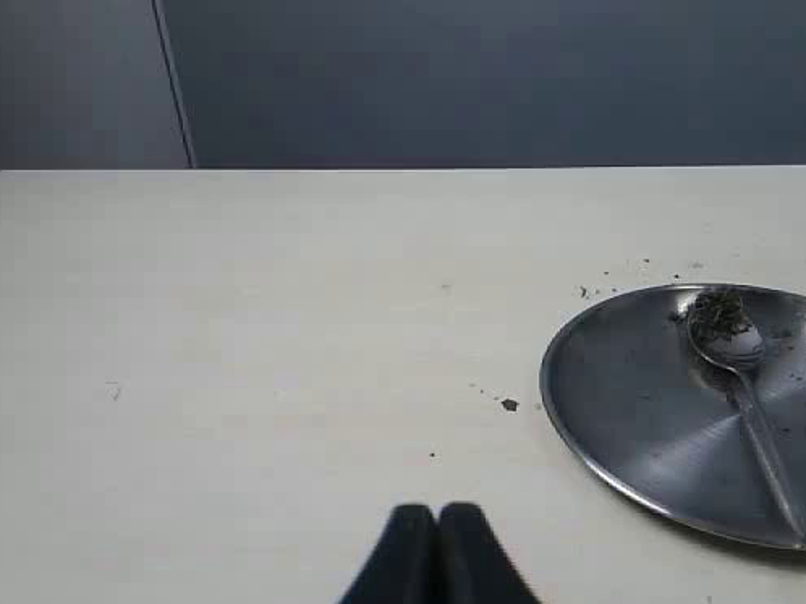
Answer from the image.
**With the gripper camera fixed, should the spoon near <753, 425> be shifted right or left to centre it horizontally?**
Left

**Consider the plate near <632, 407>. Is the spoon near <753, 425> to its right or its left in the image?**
Right

